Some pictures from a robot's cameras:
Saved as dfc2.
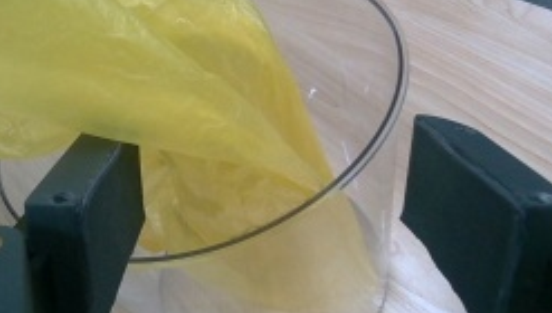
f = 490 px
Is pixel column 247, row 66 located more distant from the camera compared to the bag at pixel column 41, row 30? yes
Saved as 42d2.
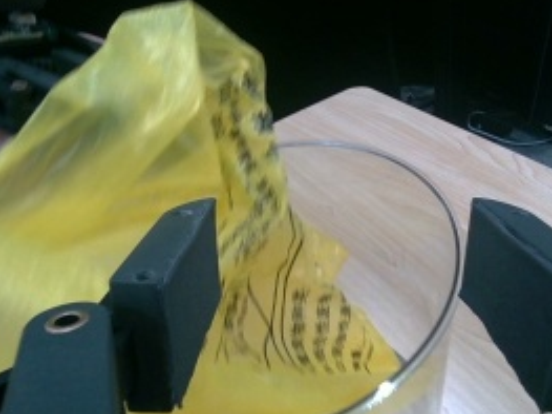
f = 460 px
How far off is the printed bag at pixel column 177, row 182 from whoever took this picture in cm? 15.3
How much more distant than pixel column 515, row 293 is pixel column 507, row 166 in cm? 35.1
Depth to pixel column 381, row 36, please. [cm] 139.2
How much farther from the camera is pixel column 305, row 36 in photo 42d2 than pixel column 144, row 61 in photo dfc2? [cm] 118.2
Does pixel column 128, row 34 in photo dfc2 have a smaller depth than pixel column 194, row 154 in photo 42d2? yes
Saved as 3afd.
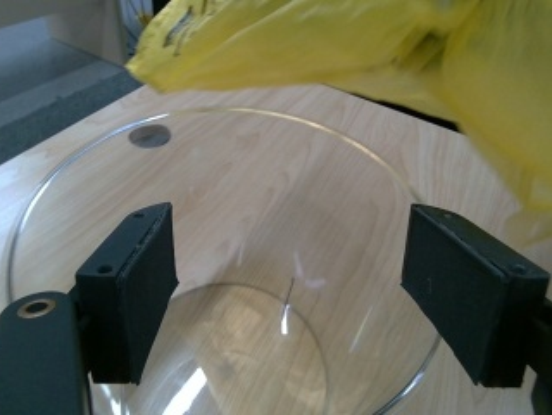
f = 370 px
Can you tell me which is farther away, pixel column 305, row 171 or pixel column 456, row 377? pixel column 305, row 171
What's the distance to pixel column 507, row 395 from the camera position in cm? 27.4
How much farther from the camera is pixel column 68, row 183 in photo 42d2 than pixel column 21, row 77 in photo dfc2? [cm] 7.0
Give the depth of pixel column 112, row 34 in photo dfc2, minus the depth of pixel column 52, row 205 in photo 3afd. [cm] -25.1
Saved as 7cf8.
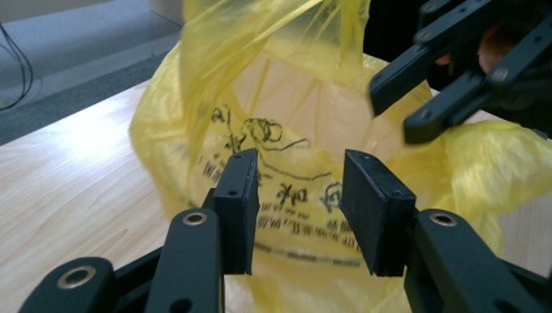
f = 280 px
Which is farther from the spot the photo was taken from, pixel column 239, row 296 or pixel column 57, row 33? pixel column 57, row 33
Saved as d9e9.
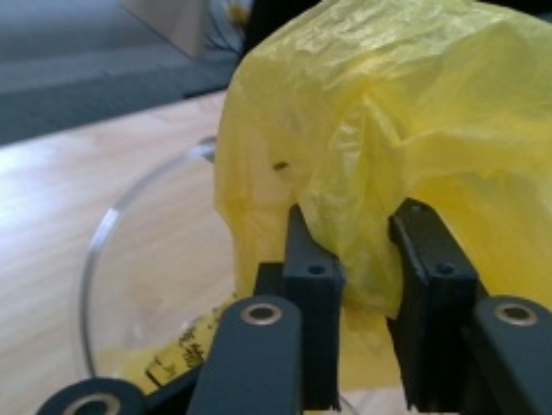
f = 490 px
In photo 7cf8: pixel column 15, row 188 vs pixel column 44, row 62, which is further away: pixel column 44, row 62
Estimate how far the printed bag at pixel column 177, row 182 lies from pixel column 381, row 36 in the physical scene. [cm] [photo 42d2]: 139.1
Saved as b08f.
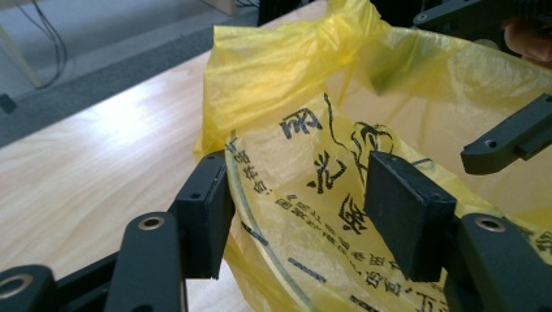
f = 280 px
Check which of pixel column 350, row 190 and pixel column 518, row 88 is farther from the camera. pixel column 518, row 88
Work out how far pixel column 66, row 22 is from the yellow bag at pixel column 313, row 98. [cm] 203.9
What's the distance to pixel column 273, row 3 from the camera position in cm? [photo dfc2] 23.6
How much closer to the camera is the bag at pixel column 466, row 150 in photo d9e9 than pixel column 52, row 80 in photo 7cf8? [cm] 129.2
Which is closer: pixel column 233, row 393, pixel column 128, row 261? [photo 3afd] pixel column 128, row 261
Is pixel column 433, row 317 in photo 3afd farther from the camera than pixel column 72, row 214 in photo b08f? no
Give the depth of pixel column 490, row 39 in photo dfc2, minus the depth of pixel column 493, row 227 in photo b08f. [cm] 33.3
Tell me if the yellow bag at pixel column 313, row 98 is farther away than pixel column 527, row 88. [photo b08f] no
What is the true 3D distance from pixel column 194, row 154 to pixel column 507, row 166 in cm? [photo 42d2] 37.9
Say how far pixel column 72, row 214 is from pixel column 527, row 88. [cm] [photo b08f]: 31.9
